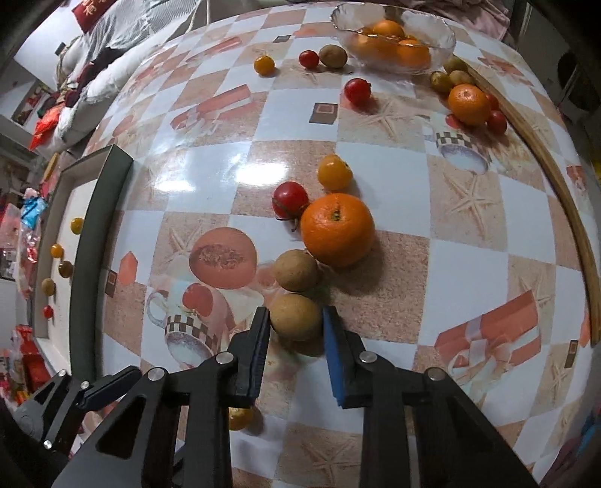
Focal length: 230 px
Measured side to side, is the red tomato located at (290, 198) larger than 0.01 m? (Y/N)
Y
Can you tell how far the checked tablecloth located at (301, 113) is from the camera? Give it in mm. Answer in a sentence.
From the viewpoint of this photo, the checked tablecloth located at (301, 113) is 160 mm away.
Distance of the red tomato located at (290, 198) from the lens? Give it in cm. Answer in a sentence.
The range from the camera to the red tomato located at (290, 198) is 12.7 cm.
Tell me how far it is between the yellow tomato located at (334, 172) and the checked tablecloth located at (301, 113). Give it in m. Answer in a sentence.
Taking depth into account, the yellow tomato located at (334, 172) and the checked tablecloth located at (301, 113) are 0.077 m apart.
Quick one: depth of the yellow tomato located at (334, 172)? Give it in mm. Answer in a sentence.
The camera sees the yellow tomato located at (334, 172) at a depth of 126 mm.
